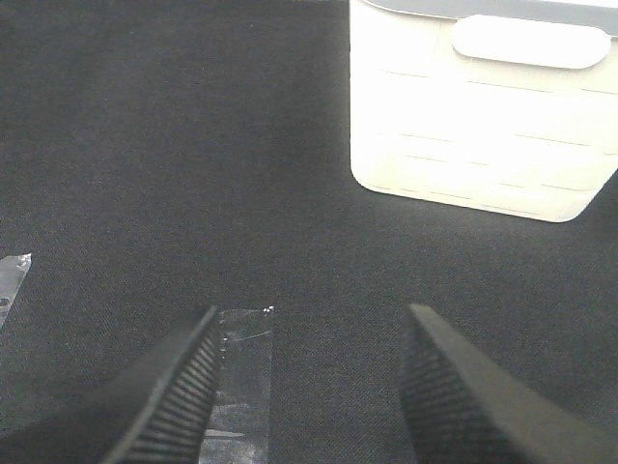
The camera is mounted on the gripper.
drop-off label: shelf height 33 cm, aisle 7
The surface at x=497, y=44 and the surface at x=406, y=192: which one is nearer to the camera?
surface at x=497, y=44
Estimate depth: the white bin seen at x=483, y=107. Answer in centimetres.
35.9
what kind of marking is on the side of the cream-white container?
thin horizontal lines
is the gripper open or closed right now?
it's open, with a gap between the two fingers.
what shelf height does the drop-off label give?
the label gives a shelf height of 33 cm.
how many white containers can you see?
there's just one white container.
